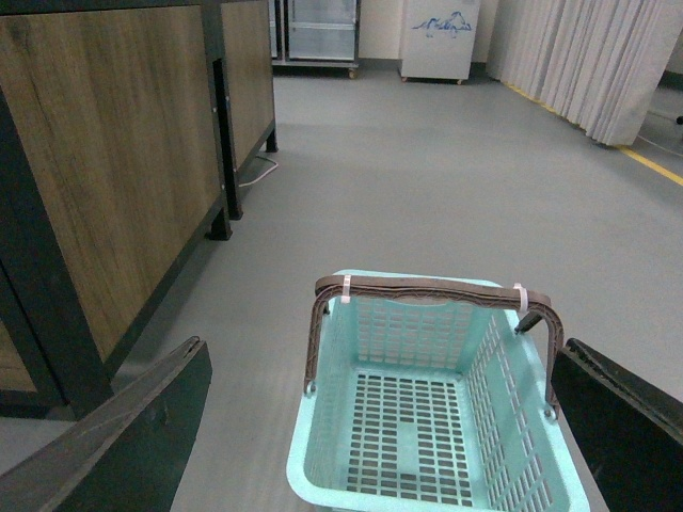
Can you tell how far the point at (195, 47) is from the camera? 94.2 centimetres
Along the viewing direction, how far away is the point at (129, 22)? 66.0 centimetres
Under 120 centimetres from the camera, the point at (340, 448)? yes
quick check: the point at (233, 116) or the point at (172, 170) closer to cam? the point at (172, 170)
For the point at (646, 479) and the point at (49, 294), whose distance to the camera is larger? the point at (49, 294)
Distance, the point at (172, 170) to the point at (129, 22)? 26.3 centimetres
